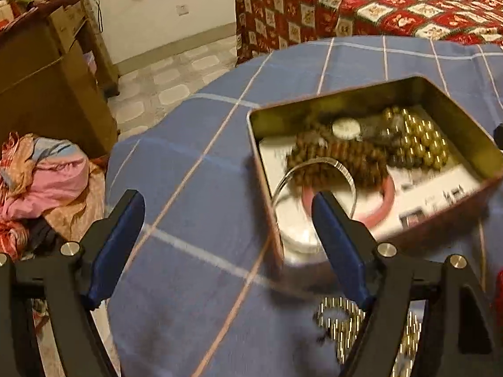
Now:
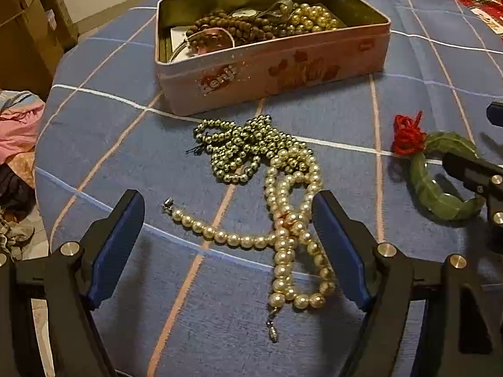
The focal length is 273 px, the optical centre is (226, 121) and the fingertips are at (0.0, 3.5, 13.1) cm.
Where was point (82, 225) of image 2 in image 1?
out of view
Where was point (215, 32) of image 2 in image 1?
[323, 166]
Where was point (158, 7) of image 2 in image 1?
[249, 122]
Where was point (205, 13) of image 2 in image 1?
[299, 124]
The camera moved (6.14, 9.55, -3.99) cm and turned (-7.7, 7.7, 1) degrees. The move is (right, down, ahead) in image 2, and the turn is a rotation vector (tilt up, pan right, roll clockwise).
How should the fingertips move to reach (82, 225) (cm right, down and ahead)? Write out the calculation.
Same point in image 1: out of view, so can't triangulate
Depth by eye ≈ 13.9 cm
Right of the camera ≈ -8.7 cm
Down from the camera ≈ 6.2 cm
From the fingertips = (right, down, depth) - fingertips = (-8.7, 6.2, 13.9) - (0.0, 3.5, 13.1) = (-8.7, 2.7, 0.8) cm
Would closing now pinch that exact spot? no
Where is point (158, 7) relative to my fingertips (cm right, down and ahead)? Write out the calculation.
Same point in image 1: (249, 122)
Lens distortion: too large to triangulate
Depth by eye ≈ 26.4 cm
Right of the camera ≈ -7.2 cm
Down from the camera ≈ -12.0 cm
From the fingertips = (right, down, depth) - fingertips = (-7.2, -12.0, 26.4) - (0.0, 3.5, 13.1) = (-7.2, -15.5, 13.3) cm
Would closing now pinch that exact spot? no
